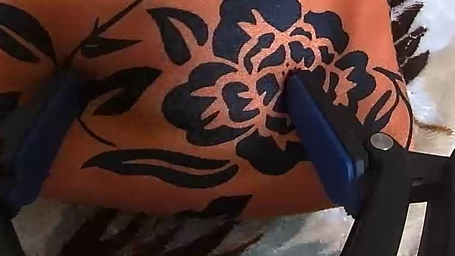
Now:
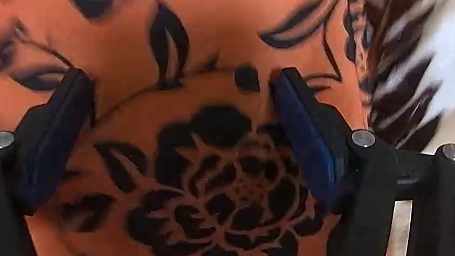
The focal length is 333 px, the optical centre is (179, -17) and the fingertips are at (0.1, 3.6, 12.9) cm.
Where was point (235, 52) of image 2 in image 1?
out of view
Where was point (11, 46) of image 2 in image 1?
out of view
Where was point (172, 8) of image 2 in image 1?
out of view
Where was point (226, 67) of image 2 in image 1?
out of view
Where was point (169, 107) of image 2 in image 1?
out of view
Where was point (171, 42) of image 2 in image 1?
out of view
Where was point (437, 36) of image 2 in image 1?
out of view
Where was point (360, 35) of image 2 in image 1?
out of view
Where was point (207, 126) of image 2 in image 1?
[266, 2]
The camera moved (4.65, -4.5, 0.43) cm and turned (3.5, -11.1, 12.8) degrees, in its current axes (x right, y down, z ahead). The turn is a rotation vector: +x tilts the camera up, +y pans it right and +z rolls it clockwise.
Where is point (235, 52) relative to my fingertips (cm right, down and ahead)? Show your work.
Match in image 1: out of view, so can't triangulate
Estimated depth ~ 11.6 cm
Right of the camera = (x - centre x) * depth / focal length = (235 - 179) * 11.6 / 333 = 2.0 cm
Down from the camera = (y - centre y) * depth / focal length = (52 - (-17)) * 11.6 / 333 = 2.4 cm
From the fingertips = (right, down, depth) - fingertips = (2.0, 2.4, 11.6) - (0.1, 3.6, 12.9) = (1.9, -1.2, -1.3) cm
Is that point where the fingertips would close? maybe
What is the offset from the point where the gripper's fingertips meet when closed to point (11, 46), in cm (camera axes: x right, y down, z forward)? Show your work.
Match in image 1: out of view, so can't triangulate
Estimated depth ~ 13.7 cm
Right of the camera ~ -7.7 cm
Down from the camera ~ 2.9 cm
From the fingertips = (right, down, depth) - fingertips = (-7.7, 2.9, 13.7) - (0.1, 3.6, 12.9) = (-7.8, -0.7, 0.8) cm
Is that point where the fingertips would close? no
